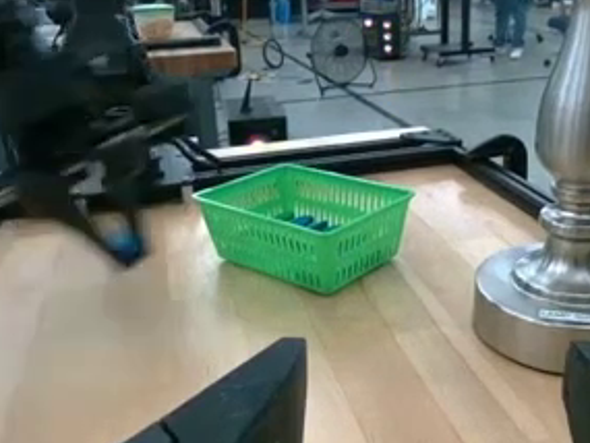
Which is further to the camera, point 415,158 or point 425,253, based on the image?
point 415,158

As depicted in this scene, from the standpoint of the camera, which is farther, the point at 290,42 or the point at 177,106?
the point at 290,42

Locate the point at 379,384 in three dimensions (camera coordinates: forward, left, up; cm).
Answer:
(38.8, -5.0, -9.6)

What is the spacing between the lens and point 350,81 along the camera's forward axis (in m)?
4.265

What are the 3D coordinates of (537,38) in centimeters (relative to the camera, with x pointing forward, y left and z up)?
(497.9, -183.6, 138.8)

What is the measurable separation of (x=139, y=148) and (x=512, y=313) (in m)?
0.271

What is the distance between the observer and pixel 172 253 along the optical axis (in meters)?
0.599

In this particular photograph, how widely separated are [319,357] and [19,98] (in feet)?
0.810

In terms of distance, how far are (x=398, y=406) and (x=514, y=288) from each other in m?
0.111

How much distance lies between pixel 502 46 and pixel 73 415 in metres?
4.862

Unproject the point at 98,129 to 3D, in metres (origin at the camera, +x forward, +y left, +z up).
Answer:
(0.468, 0.128, 0.060)

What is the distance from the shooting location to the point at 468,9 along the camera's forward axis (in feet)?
14.945

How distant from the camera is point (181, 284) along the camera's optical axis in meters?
0.539

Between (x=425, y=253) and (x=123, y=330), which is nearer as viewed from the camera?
(x=123, y=330)

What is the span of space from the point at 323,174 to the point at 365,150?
0.775 ft

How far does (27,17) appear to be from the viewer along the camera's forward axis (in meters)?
0.466

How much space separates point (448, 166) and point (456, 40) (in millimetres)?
4359

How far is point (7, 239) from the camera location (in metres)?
0.669

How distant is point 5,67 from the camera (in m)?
0.454

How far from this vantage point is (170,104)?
0.494 metres

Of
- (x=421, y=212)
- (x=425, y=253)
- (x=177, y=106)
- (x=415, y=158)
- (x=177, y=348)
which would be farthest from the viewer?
(x=415, y=158)

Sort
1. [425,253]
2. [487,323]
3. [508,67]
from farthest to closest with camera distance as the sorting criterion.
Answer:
[508,67] → [425,253] → [487,323]

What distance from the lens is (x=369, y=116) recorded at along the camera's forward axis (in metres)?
3.464
